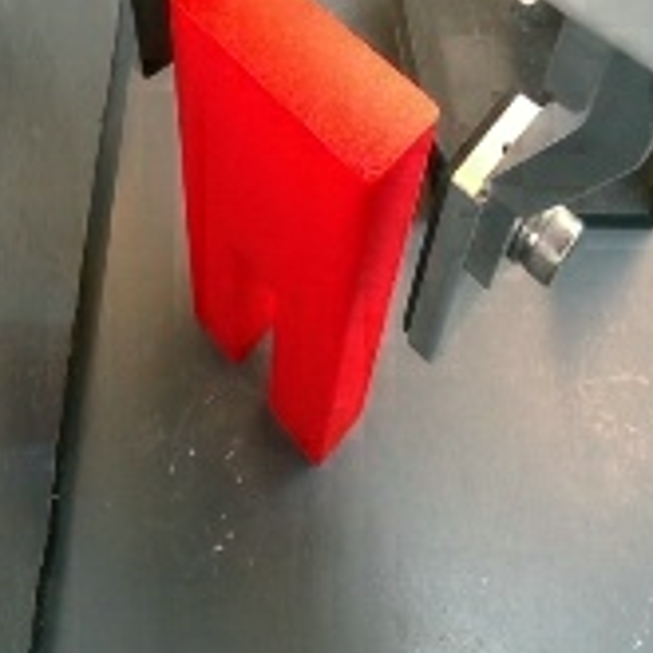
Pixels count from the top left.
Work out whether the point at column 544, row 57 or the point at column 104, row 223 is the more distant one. point at column 544, row 57
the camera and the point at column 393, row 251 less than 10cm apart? no
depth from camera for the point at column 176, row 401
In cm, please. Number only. 20.6
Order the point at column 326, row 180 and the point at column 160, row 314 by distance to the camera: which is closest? point at column 326, row 180
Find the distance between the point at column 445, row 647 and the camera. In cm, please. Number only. 18.6
